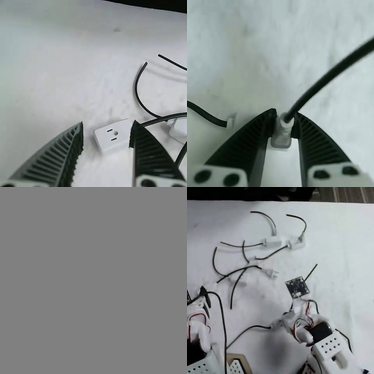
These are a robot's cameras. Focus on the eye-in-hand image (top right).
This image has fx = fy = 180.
Between the point at 332,36 and the point at 339,177, the more distant from the lens is the point at 332,36.
Between the point at 214,49 and the plug at 280,136, the lens is nearest to the plug at 280,136.
The point at 348,97 appears at a camera distance of 14.3 centimeters.
